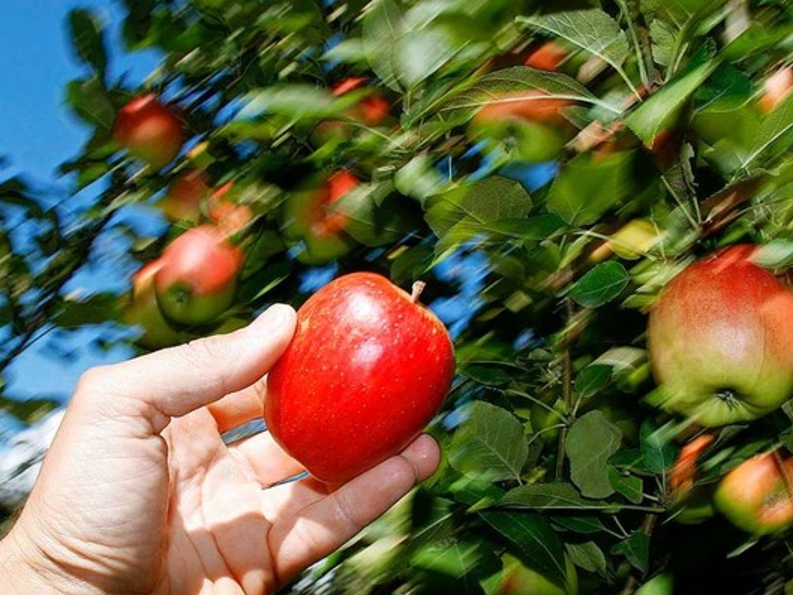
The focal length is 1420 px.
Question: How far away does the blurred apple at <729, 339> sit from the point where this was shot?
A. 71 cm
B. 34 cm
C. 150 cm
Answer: A

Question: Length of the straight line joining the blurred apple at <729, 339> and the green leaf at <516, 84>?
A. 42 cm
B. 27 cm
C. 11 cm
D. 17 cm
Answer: D

